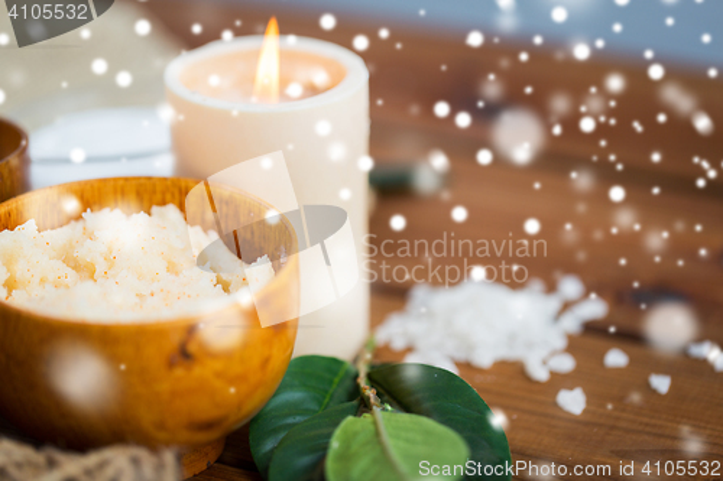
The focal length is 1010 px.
Input: The white pillar candle @ x=287, y=129 or the point at x=489, y=298, which one's closer?
Output: white pillar candle @ x=287, y=129
Input: Which sits further from the lens, the candle flame @ x=268, y=67 or the green leaf @ x=446, y=409?
Output: candle flame
Input: Compare the point at x=587, y=286 with the point at x=326, y=187: which one is closer to the camera?
Output: point at x=326, y=187
Input: Based on this photo, what's the distance between the white pillar candle @ x=287, y=129 and the candle flame @ x=268, y=67, in centimetres? Number only.
Output: 3.6
Input: How far is the sea salt @ x=492, y=325 from where the picture was taken, in centimetres? Number only.
Output: 36.8
Input: How far away from the viewer does the point at x=45, y=275 sit, in centimetres? Number only.
Output: 28.4
Input: How far apart, point to point, are the green leaf @ x=446, y=409 and the sea salt @ x=492, y=325, in centimetres? Number only.
Output: 8.1
